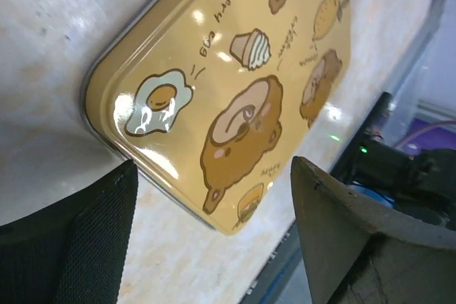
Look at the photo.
**Work out how far the lid is from the camera's viewpoint. Give it in centimeters.**
16.2

**how much to nudge the hand left or right for the lid
Give it in centimeters. Count right as positive.**
-0.1

